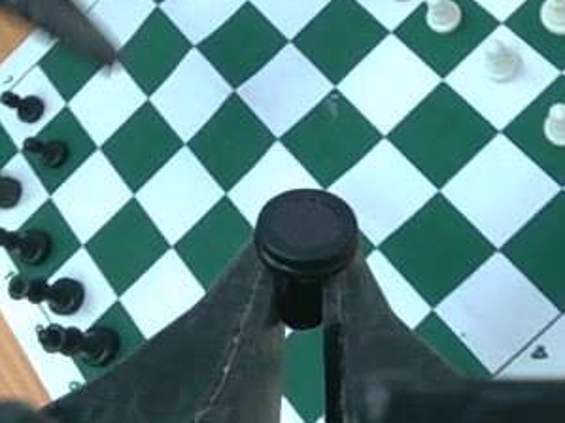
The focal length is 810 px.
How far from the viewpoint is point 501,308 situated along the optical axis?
330 millimetres

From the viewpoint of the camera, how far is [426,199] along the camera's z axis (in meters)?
0.353

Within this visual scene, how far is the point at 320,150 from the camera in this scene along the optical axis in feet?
1.245

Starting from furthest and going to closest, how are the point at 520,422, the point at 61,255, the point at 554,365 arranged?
the point at 61,255, the point at 554,365, the point at 520,422

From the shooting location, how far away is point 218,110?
408mm

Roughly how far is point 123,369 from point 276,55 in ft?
1.066

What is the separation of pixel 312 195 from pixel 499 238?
22.4 cm

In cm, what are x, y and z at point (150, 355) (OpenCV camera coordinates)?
(-1.5, 1.6, 9.4)

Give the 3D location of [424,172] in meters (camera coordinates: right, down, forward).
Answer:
(0.063, -0.018, 0.357)

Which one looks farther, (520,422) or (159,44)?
(159,44)

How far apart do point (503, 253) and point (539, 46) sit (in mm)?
94

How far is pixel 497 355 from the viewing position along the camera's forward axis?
0.325m

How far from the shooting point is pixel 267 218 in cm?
12.9

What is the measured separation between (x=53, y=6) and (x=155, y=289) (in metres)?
0.214

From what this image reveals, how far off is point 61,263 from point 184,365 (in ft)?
1.147

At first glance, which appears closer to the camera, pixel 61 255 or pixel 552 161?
pixel 552 161

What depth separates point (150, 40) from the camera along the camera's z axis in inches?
17.16

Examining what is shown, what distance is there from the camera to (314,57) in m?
0.393

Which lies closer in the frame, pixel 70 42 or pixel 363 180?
pixel 70 42

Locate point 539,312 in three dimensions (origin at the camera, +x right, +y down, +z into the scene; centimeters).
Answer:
(10.4, 4.0, 32.3)

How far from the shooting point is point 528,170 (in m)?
0.338

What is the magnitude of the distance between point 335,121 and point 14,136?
19.1cm

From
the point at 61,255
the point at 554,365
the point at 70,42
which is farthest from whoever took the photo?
the point at 61,255
